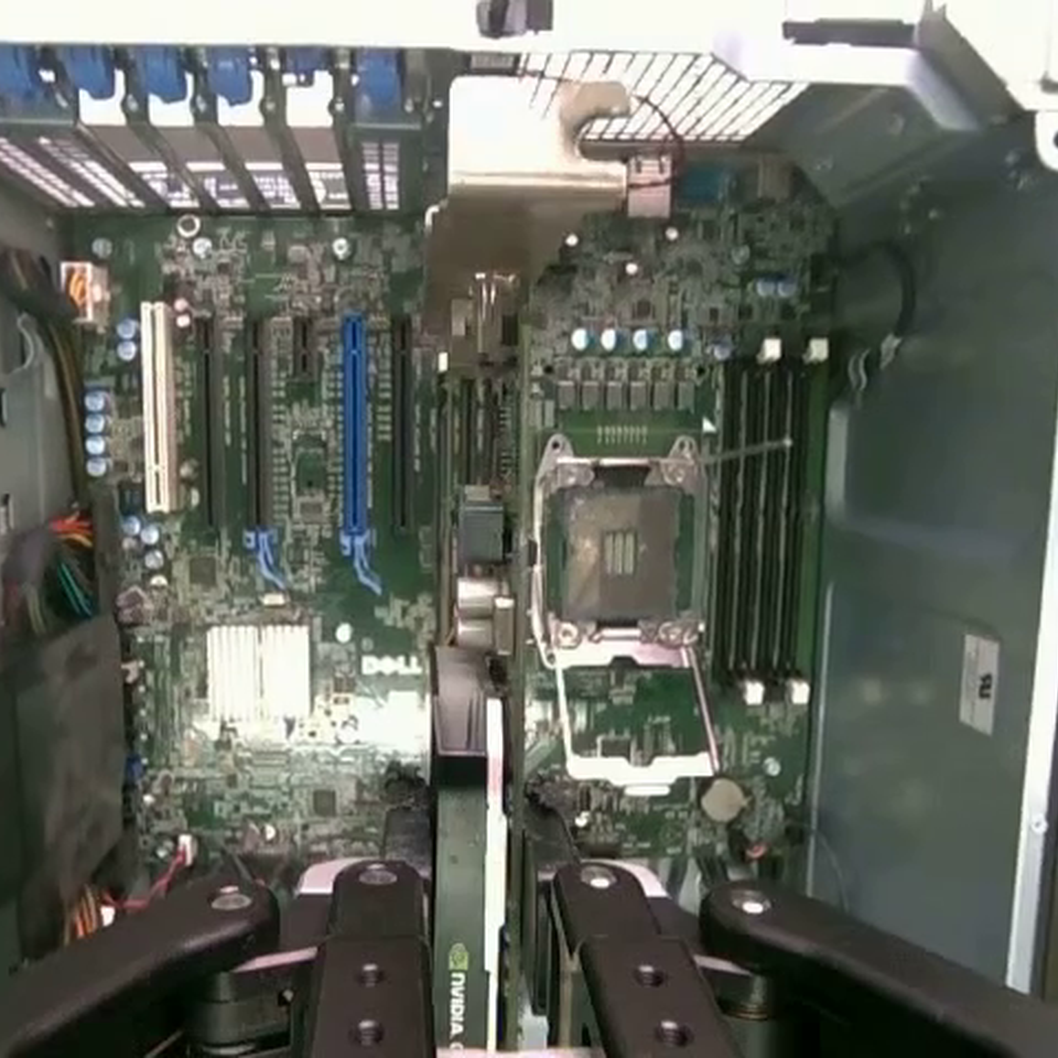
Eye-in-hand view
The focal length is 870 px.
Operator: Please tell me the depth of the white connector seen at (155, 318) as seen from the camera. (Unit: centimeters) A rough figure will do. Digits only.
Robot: 35
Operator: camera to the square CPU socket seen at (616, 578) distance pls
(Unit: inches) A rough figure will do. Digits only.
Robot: 15
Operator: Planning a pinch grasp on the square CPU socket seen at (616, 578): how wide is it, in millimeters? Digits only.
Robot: 50
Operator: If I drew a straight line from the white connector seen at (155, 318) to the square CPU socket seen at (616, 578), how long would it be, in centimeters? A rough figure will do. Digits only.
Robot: 22
